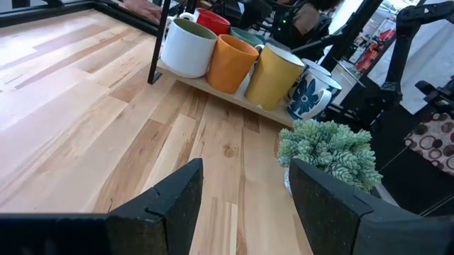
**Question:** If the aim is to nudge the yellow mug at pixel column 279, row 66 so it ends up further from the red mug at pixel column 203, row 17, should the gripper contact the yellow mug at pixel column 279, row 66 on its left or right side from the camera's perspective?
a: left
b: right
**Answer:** a

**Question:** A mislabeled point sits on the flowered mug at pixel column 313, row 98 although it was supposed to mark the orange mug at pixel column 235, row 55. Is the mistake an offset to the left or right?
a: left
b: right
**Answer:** b

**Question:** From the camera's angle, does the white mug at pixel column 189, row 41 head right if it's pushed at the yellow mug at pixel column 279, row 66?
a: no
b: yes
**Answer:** b

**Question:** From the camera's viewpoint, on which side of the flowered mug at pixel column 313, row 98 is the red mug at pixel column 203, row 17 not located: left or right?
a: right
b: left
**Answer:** a

